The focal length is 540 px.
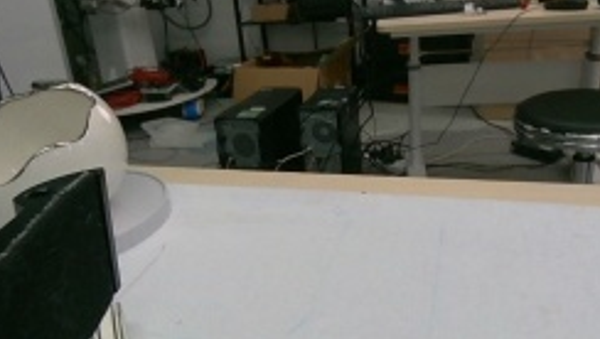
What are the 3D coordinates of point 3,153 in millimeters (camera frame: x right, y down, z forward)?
(-249, -13, 451)

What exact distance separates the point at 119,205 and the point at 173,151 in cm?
213.4

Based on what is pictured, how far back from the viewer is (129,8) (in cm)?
276.8

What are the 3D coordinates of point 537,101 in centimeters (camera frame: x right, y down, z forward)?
(58.3, -16.6, 130.0)

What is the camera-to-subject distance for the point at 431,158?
7.182ft

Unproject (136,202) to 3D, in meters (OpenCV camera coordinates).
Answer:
(-0.139, 0.028, 0.456)

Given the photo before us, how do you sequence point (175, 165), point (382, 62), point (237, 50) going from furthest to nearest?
point (237, 50)
point (382, 62)
point (175, 165)

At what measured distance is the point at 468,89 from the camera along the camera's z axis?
1899 millimetres

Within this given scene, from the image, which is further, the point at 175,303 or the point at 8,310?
the point at 175,303

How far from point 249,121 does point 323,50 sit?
4.919 ft

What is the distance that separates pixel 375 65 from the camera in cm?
286.3

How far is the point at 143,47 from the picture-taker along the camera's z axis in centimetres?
317.0

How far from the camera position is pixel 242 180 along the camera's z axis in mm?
557

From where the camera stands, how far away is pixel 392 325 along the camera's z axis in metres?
0.30

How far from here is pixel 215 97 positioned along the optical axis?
10.750 feet

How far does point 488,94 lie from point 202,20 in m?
2.12

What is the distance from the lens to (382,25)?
140.1 cm

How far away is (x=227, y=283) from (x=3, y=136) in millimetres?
247

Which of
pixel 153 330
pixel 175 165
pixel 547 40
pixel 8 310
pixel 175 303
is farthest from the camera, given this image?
pixel 175 165

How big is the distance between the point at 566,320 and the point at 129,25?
3083mm

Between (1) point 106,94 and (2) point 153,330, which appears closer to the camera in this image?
(2) point 153,330

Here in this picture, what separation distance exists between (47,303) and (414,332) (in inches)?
9.99

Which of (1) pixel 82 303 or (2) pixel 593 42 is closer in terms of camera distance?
(1) pixel 82 303
